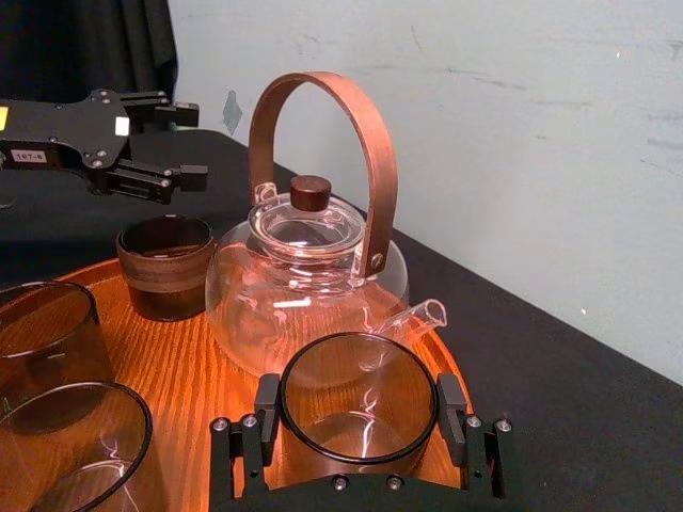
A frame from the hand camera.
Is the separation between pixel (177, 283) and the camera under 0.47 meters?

Yes

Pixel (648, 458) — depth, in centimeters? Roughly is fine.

Roughly 26 centimeters.

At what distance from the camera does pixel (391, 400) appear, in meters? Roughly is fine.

It's 0.20 meters away.

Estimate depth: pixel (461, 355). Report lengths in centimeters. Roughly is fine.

Close to 32 centimeters.

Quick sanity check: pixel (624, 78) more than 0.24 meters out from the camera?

Yes

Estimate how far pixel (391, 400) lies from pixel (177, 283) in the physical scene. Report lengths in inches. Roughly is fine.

About 7 inches.

